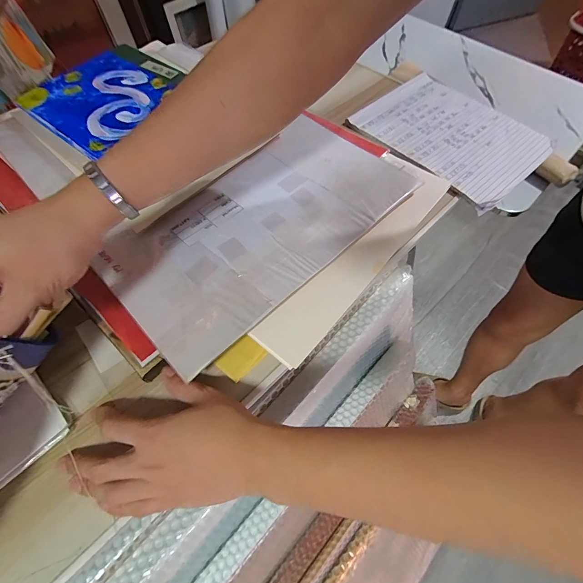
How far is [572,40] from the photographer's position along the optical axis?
5.135 feet

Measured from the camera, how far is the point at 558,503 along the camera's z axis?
149 millimetres

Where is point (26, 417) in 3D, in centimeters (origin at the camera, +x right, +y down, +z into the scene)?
(-24.4, 11.6, 29.6)

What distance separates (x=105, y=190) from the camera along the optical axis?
23.3 cm

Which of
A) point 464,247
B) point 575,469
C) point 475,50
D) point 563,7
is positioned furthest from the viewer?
point 563,7

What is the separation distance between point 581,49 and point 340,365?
2088 millimetres

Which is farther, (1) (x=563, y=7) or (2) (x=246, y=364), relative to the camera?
(1) (x=563, y=7)

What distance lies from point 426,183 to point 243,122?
24.0 centimetres

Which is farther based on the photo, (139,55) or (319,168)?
(139,55)

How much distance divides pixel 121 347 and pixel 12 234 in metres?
0.139

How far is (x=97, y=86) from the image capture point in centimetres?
46.6

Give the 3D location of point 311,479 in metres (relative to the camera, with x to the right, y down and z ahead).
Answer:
(0.013, 0.122, 0.209)

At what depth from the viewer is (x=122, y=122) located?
0.426 m

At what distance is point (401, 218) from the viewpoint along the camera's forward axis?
37.5cm

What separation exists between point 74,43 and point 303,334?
1.231 m

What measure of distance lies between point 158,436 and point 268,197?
27.9 cm

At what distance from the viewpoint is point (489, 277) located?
4.095 feet

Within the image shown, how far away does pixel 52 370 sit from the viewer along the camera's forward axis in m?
0.318

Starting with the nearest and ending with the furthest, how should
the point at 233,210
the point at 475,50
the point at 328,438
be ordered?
the point at 328,438
the point at 233,210
the point at 475,50

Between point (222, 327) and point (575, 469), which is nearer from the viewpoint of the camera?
point (575, 469)

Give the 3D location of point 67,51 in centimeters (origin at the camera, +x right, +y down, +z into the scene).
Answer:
(-68.1, -73.1, 97.9)

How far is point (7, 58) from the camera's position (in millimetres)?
533

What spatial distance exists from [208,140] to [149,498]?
0.288 metres
